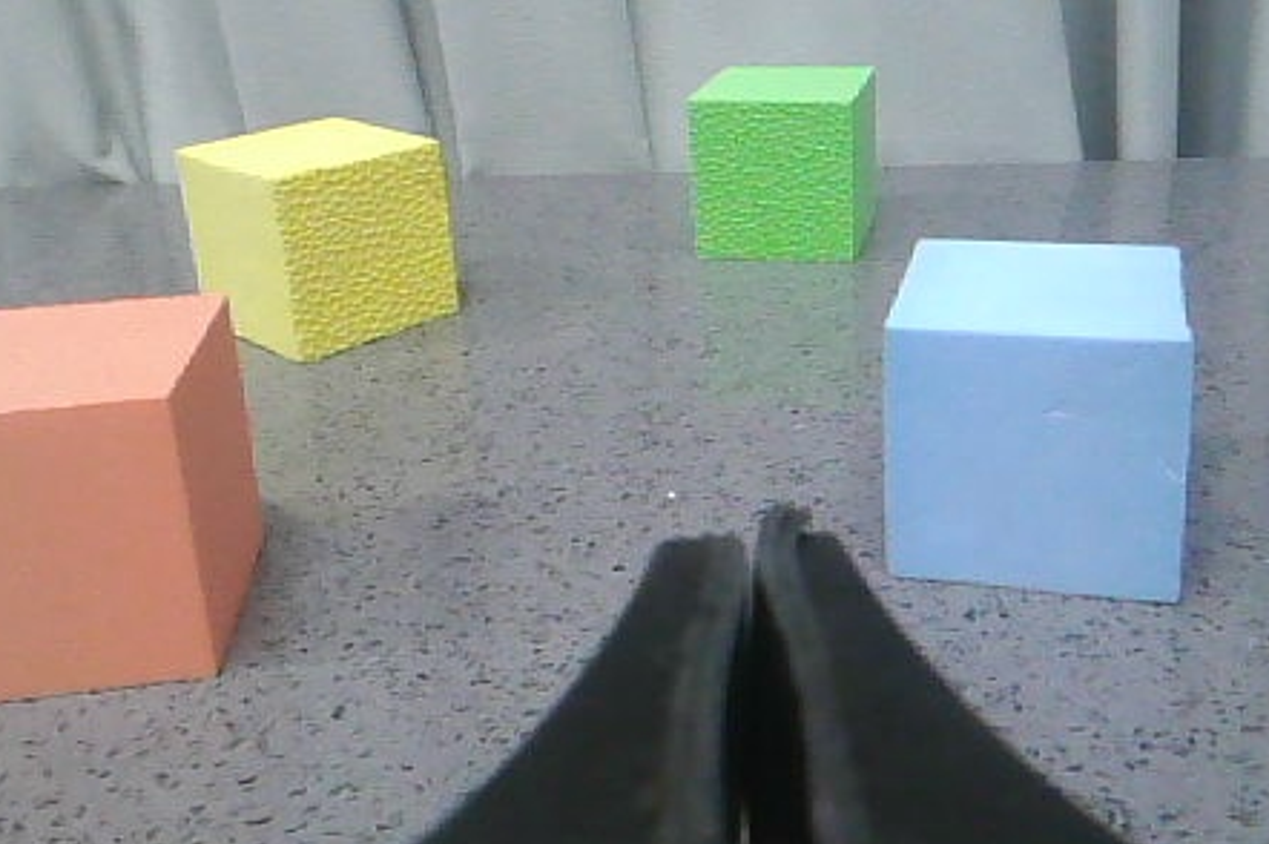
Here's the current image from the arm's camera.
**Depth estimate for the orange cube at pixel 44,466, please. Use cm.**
27 centimeters.

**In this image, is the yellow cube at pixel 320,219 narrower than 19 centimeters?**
Yep.

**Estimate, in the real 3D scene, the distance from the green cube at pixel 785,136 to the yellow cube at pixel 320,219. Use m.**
0.16 meters.

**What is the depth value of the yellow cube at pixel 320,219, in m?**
0.44 meters.

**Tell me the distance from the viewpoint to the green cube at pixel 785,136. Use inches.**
20 inches.

